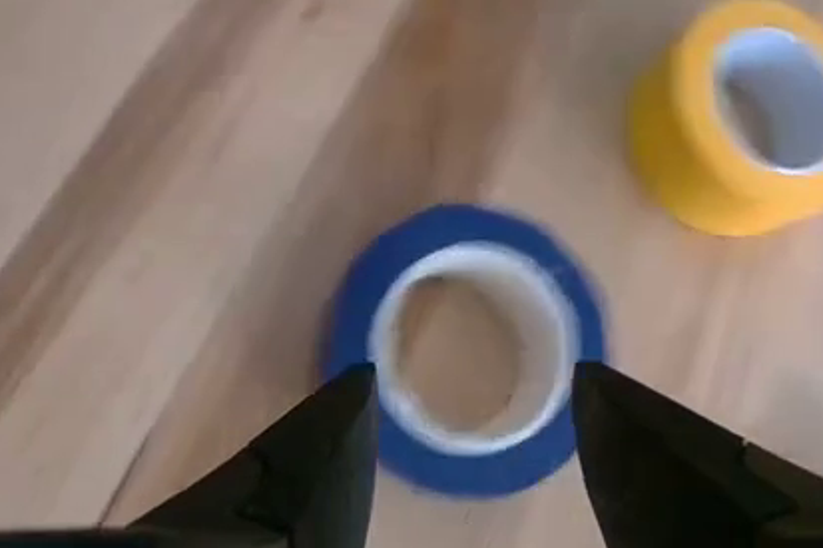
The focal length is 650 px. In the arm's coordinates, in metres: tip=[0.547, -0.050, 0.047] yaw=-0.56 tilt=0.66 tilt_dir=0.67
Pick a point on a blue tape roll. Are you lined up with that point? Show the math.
Blue tape roll: at (467, 349)
Where the gripper would land if it went straight down: (414, 403)
Offset right in the picture ≈ 0.013 m
Offset up in the picture ≈ 0.013 m
Picture right, in the arm's axes = (cos(yaw), sin(yaw)) = (cos(-0.56), sin(-0.56)) = (0.847, -0.531)
Picture up, in the arm's axes = (-sin(yaw), cos(yaw)) = (0.531, 0.847)
Move = offset right × picture right + offset up × picture up = 0.013 × (0.847, -0.531) + 0.013 × (0.531, 0.847) = (0.018, 0.004) m
Target = tip + move = (0.547, -0.050) + (0.018, 0.004) = (0.565, -0.046) m
Distance to move = √(0.018² + 0.004²) = 0.018 m
Lined up (within 0.02 m)? 0.018 < 0.02, so yes
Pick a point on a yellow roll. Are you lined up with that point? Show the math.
Yellow roll: at (754, 112)
Where the gripper would land if it went straight down: (414, 403)
Offset right in the picture ≈ 0.103 m
Offset up in the picture ≈ 0.087 m
Picture right, in the arm's axes = (cos(yaw), sin(yaw)) = (cos(-0.56), sin(-0.56)) = (0.847, -0.531)
Picture up, in the arm's axes = (-sin(yaw), cos(yaw)) = (0.531, 0.847)
Move = offset right × picture right + offset up × picture up = 0.103 × (0.847, -0.531) + 0.087 × (0.531, 0.847) = (0.133, 0.019) m
Target = tip + move = (0.547, -0.050) + (0.133, 0.019) = (0.680, -0.031) m
Distance to move = √(0.133² + 0.019²) = 0.134 m
Lined up (within 0.02 m)? 0.134 ≥ 0.02, so no
